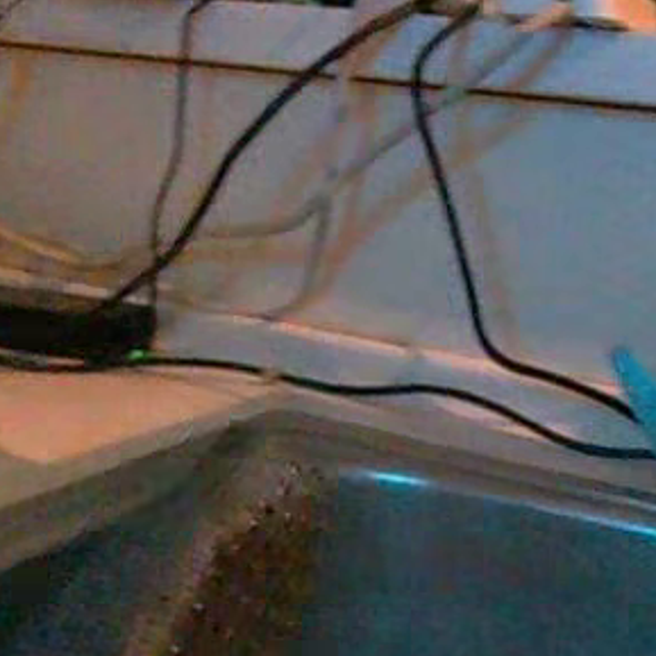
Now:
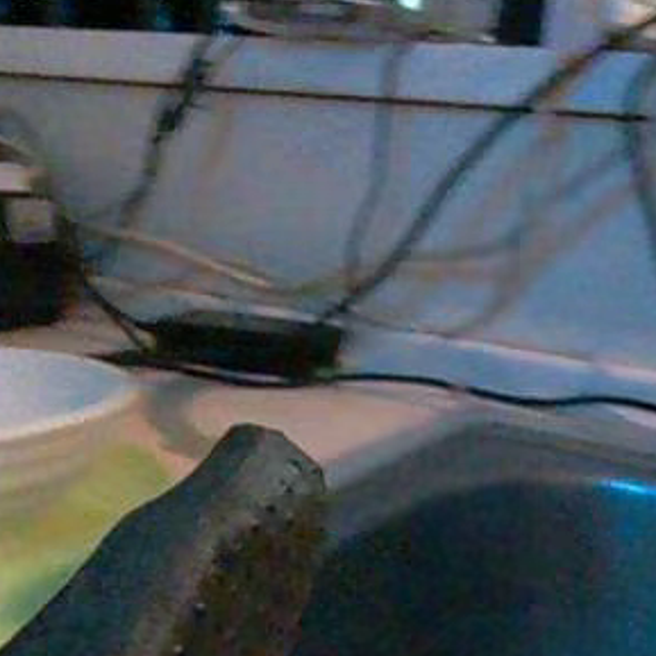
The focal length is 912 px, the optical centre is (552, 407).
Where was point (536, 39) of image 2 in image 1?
[349, 1]
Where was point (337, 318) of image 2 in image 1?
[138, 297]
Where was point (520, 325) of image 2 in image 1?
[334, 308]
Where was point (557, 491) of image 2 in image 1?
[342, 487]
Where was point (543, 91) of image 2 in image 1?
[343, 55]
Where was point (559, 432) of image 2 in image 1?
[363, 423]
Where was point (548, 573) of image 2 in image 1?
[334, 575]
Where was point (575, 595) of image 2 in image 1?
[365, 599]
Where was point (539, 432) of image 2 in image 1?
[338, 423]
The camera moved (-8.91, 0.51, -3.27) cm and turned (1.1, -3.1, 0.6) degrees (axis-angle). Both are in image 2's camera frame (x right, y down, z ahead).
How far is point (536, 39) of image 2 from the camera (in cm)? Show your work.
Same point in image 1: (349, 1)
Lens distortion: small
Without the rotation = (349, 1) rotated by (-1.1, 3.1, -0.6) degrees = (398, 28)
Parallax in x = 398 − 536 = -138 px
Pixels from centre = 398 − 552 = -154 px
Depth = (focal length × move right − pixels from centre × move ahead) / parallax = (912 × (-8.91) − (-154) × (-3.27)) / (-138) = (-8125.92 − 503.58) / (-138) = -8629.5 / (-138) = 62.5 cm
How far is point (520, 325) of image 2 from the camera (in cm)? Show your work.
Same point in image 1: (334, 308)
Lens distortion: small
Without the rotation = (334, 308) rotated by (-1.1, 3.1, -0.6) degrees = (385, 329)
Parallax in x = 385 − 520 = -135 px
Pixels from centre = 385 − 552 = -167 px
Depth = (focal length × move right − pixels from centre × move ahead) / parallax = (912 × (-8.91) − (-167) × (-3.27)) / (-135) = (-8125.92 − 546.09) / (-135) = -8672.01 / (-135) = 64.2 cm
